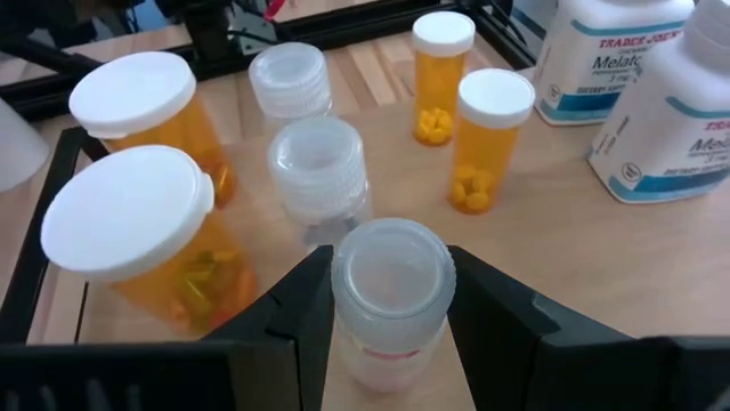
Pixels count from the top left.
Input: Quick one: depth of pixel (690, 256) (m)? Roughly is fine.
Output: About 0.15 meters.
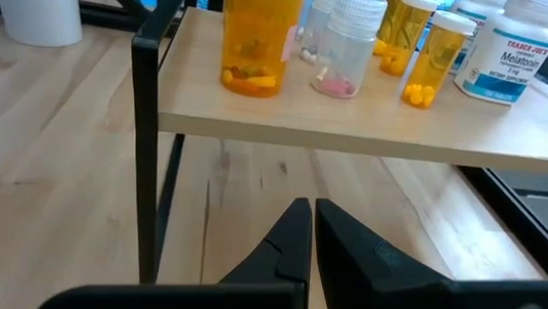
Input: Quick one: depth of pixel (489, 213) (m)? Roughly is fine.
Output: About 0.39 meters.
